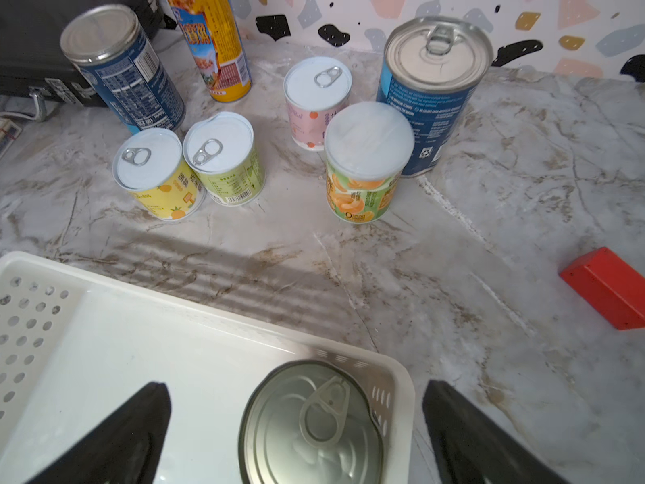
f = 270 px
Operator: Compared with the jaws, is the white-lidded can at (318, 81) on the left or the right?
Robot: Confirmed: right.
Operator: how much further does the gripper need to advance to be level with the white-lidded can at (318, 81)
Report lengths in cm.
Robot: Close to 28.1 centimeters.
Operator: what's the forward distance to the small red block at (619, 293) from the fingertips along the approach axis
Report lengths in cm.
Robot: Estimated 11.8 centimeters.
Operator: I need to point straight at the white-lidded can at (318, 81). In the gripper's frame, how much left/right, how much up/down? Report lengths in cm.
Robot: It's 2.0 centimeters right and 10.0 centimeters up in the gripper's frame.
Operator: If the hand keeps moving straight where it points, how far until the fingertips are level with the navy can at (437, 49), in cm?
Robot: 21.7 centimeters or so.
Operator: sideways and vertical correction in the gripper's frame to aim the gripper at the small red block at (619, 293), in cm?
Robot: To line the gripper up with the small red block at (619, 293) in its own frame, it should move 25.9 centimeters right and 4.6 centimeters down.
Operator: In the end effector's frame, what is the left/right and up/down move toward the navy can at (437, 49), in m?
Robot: In the end effector's frame, pointing the fingers straight at the navy can at (437, 49) calls for a shift of 0.118 meters right and 0.121 meters up.
